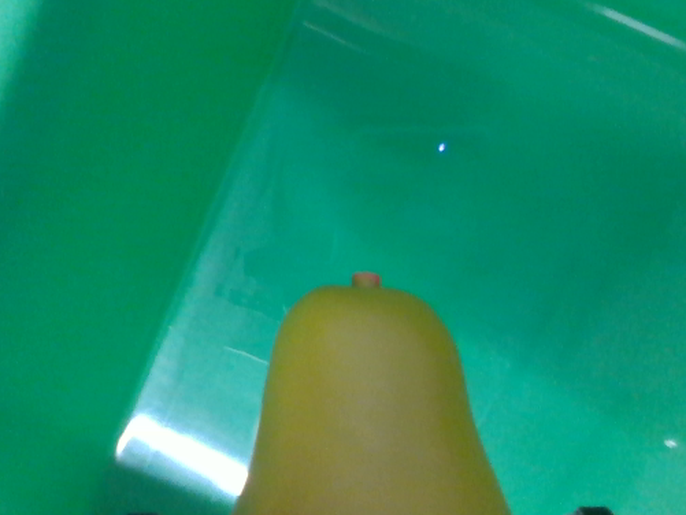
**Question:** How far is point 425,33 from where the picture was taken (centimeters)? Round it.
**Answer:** approximately 26 cm

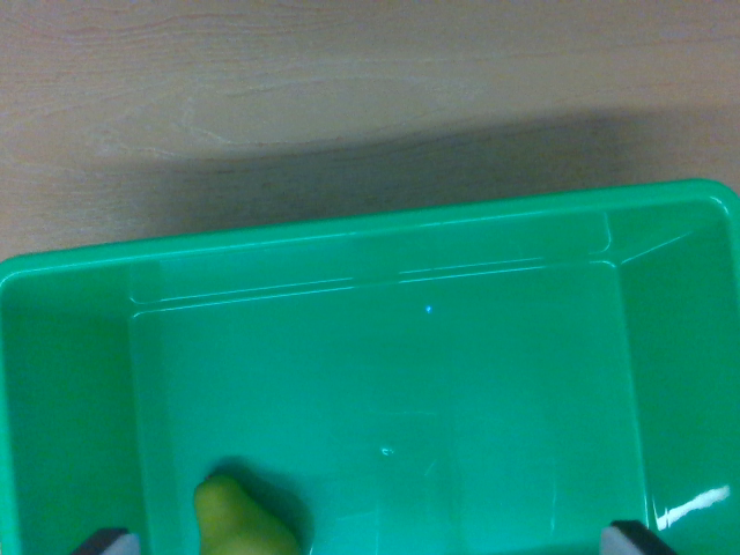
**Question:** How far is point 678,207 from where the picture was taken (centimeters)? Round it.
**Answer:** approximately 38 cm

